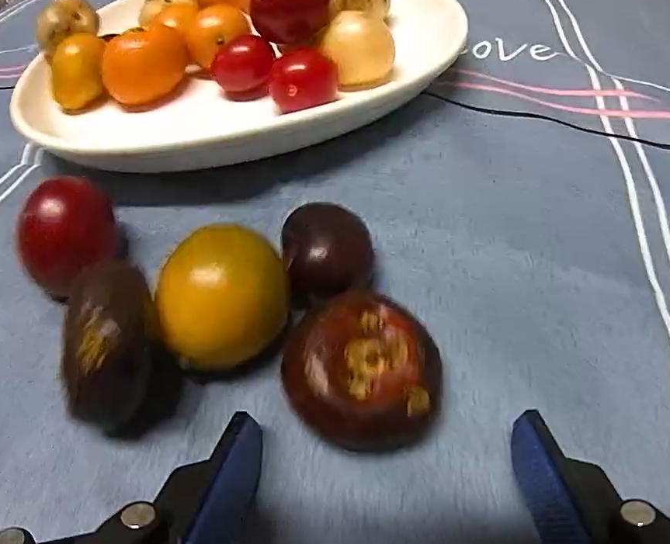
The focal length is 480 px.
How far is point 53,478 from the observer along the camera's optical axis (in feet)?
0.37

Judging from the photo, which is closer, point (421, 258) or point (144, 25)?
point (421, 258)

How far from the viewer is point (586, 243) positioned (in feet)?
0.53

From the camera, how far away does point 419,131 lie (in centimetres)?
20.0

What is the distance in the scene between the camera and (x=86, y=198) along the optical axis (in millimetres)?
144

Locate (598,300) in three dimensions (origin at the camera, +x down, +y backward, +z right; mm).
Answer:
(9, -144, 88)

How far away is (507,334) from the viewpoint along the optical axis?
0.14 meters

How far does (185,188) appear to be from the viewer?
0.613ft

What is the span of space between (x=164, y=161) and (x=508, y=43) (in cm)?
21.6

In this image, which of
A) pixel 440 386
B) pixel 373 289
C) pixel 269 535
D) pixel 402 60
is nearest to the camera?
pixel 269 535

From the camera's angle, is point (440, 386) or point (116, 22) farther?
point (116, 22)

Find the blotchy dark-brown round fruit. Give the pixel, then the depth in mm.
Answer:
[362,369], 113 mm

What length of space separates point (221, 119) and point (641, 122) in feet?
0.69

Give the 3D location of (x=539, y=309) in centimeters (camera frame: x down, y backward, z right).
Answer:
(1.2, -14.3, 6.5)

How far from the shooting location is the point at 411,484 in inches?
4.41

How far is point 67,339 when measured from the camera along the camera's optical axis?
104 millimetres

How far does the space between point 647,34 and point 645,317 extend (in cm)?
28.8

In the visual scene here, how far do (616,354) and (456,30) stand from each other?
0.559ft
